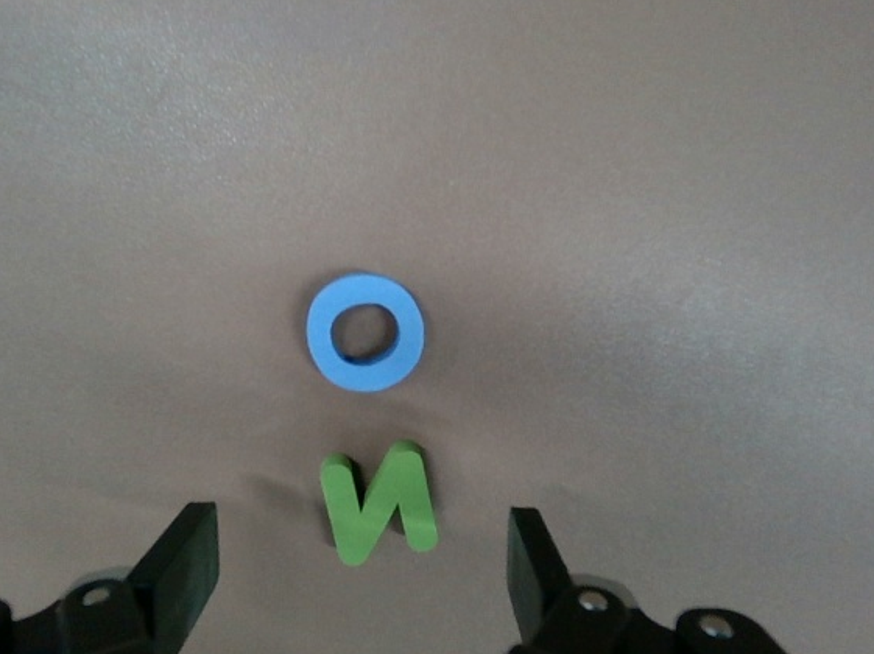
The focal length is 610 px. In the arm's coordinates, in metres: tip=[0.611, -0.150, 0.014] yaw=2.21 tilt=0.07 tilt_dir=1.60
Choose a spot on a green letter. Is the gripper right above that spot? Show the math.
Green letter: pixel (398, 488)
Going straight down, the gripper lands at: (363, 524)
Gap right in the image ~ 0.011 m
Gap up in the image ~ 0.011 m
Image right, in the arm's axes = (cos(yaw), sin(yaw)) = (cos(2.21), sin(2.21)) = (-0.597, 0.803)
Image up, in the arm's axes = (-sin(yaw), cos(yaw)) = (-0.803, -0.597)
Move = gap right * image right + gap up * image up = 0.011 * (-0.597, 0.803) + 0.011 * (-0.803, -0.597) = (-0.015, 0.002) m
Goal = tip + move = (0.611, -0.150) + (-0.015, 0.002) = (0.596, -0.148) m
Length of the move = sqrt((-0.015)**2 + 0.002**2) = 0.015 m
Lined up (within 0.02 m)? 0.015 < 0.02, so yes
